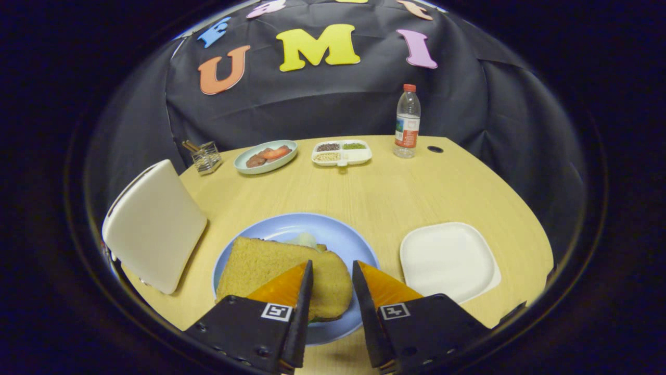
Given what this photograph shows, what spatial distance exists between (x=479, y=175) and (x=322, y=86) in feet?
2.294

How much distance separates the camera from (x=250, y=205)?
0.306 meters

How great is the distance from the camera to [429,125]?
68.2 centimetres

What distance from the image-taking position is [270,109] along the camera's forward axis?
0.626 meters

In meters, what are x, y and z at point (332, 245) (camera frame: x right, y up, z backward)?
(-0.007, -0.082, -0.210)

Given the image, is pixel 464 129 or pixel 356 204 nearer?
pixel 356 204

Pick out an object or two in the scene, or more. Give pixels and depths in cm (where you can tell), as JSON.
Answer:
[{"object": "counter", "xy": [364, 187], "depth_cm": 33.6}, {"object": "blue plate", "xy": [343, 237], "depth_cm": 21.0}, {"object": "white tray", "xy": [447, 260], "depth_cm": 17.3}, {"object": "top bread slice", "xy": [258, 262]}, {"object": "toaster", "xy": [153, 226]}]

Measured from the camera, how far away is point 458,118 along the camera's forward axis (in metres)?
0.616

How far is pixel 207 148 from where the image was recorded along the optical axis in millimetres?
429

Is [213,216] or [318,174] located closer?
[213,216]

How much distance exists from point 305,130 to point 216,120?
50.2 centimetres

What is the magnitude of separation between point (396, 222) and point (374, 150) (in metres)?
0.322

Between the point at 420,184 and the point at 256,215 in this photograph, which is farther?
the point at 420,184

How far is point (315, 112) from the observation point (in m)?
0.653

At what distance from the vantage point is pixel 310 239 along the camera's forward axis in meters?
0.208

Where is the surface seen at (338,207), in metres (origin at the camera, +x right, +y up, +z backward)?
(0.001, -0.033, -0.289)

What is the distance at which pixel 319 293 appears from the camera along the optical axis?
119 mm

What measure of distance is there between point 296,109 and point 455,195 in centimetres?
69.7
